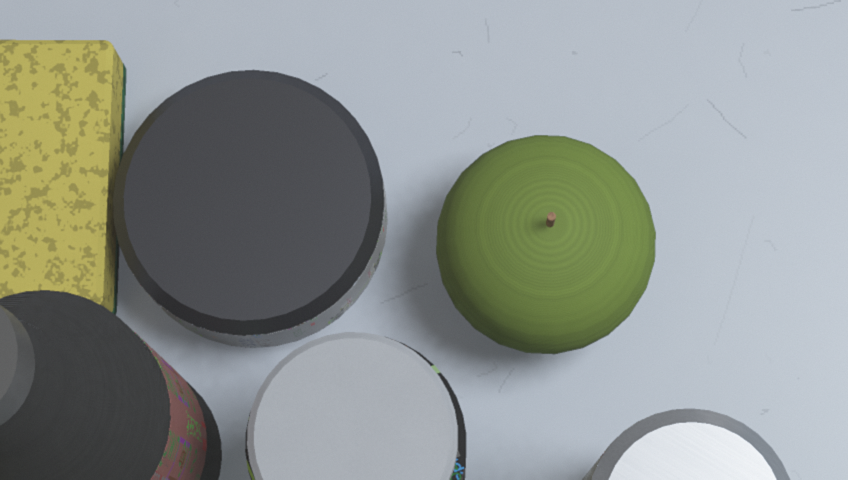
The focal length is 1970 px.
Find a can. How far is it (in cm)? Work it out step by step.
Location: (251, 208)
Opposite edges: (154, 109), (350, 305)
Size in the image = √((350 - 154)² + (305 - 109)²) = 277 px
Actual size ≈ 8.7 cm
Depth = focal length × actual size / size in the image = 1970 × 8.7 / 277 = 61.9 cm
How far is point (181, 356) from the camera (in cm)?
63.8
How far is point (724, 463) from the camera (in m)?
0.495
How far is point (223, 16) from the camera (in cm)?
66.0
